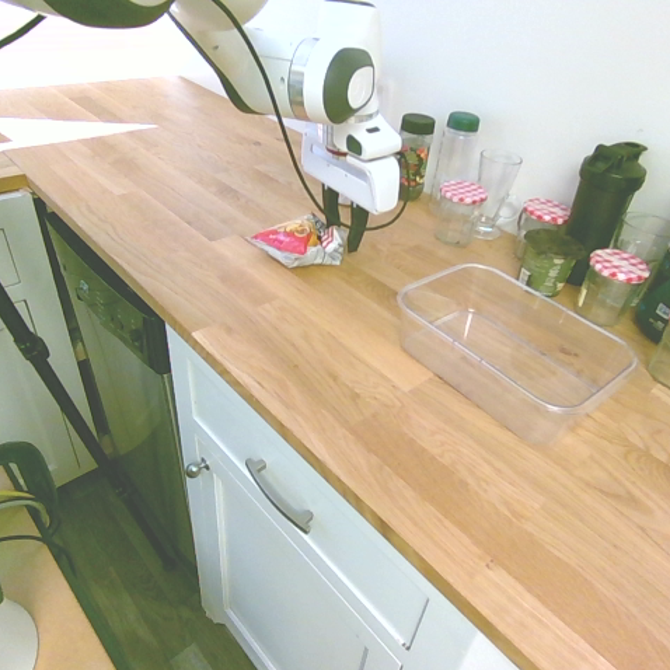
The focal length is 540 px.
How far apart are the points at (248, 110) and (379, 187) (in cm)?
19.5
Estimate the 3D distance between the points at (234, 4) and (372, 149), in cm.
30.3
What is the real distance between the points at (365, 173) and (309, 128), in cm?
14.1
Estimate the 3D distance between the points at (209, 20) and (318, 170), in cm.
38.4
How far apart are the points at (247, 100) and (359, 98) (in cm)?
13.9
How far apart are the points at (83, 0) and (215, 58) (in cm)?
35.5
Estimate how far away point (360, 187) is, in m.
0.771
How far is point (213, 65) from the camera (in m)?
0.624
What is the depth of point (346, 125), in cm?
72.9
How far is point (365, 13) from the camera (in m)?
0.653
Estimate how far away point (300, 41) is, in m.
0.627
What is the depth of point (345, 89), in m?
0.623
